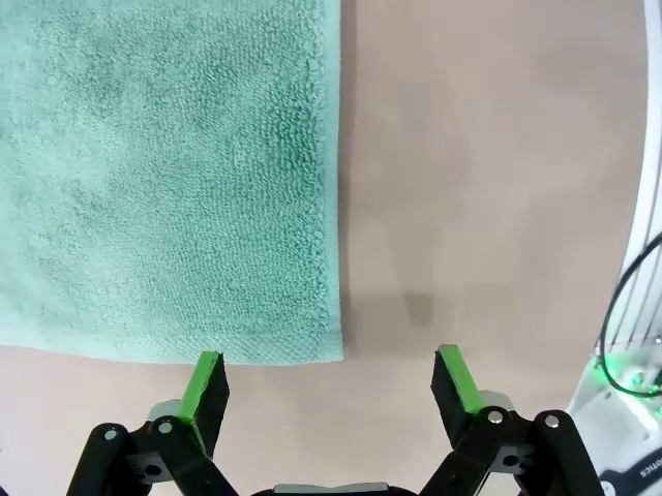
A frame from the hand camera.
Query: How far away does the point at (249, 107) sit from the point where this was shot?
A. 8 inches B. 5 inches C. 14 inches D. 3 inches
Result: B
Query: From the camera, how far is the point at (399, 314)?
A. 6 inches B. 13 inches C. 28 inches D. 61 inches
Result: A
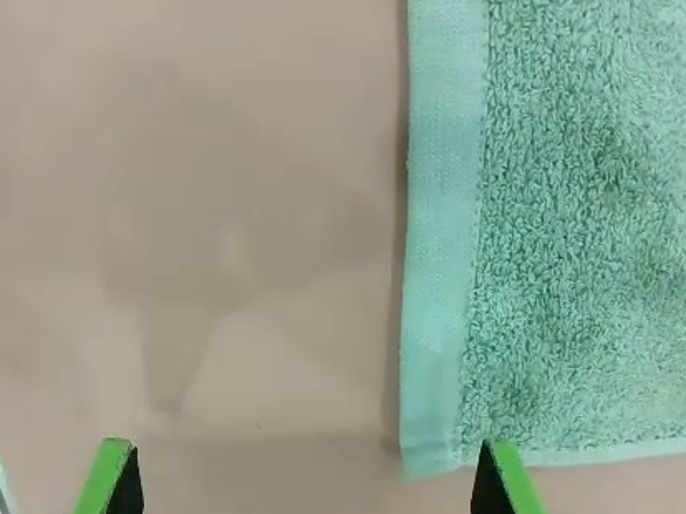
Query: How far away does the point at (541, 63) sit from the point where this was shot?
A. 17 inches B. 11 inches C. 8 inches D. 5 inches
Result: D
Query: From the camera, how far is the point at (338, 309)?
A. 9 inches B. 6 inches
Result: B
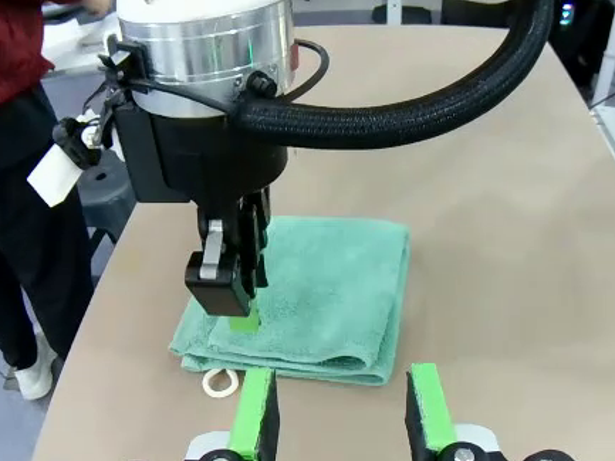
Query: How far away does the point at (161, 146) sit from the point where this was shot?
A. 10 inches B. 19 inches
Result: A
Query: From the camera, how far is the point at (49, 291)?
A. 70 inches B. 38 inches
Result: B
